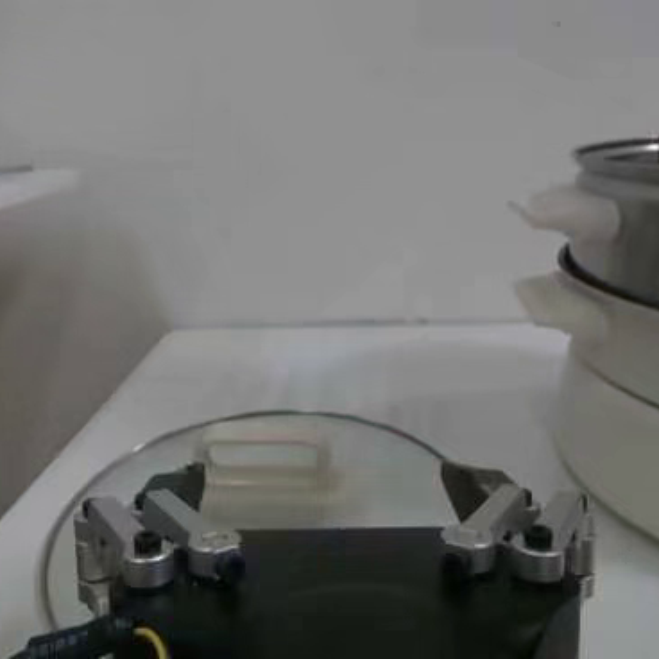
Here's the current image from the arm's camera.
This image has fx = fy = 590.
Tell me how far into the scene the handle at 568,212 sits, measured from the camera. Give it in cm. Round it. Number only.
34
